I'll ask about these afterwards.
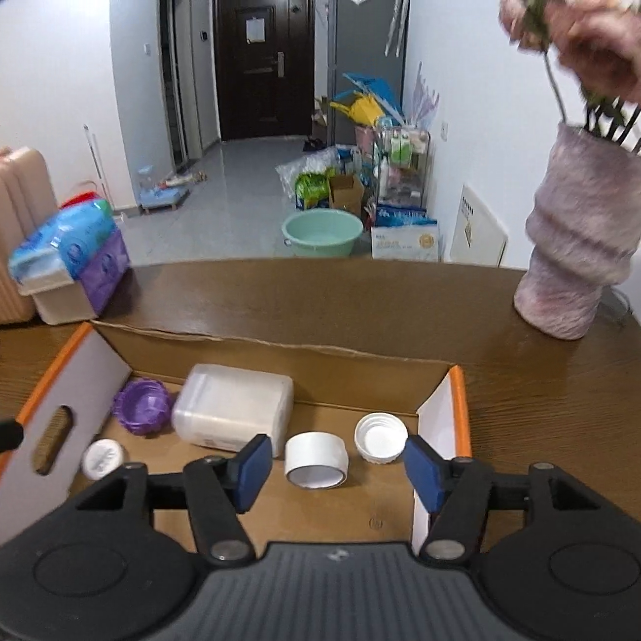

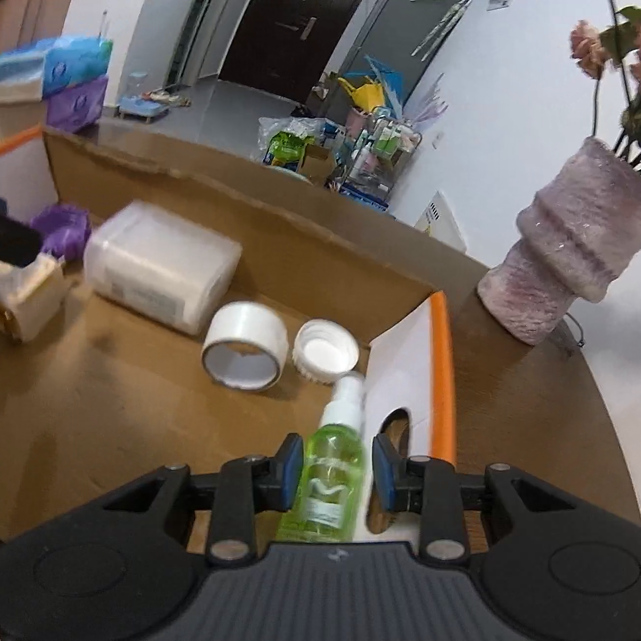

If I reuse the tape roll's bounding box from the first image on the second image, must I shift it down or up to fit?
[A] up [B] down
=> A
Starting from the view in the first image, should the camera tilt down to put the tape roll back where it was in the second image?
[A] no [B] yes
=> B
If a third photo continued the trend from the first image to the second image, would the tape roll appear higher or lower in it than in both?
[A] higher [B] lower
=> A
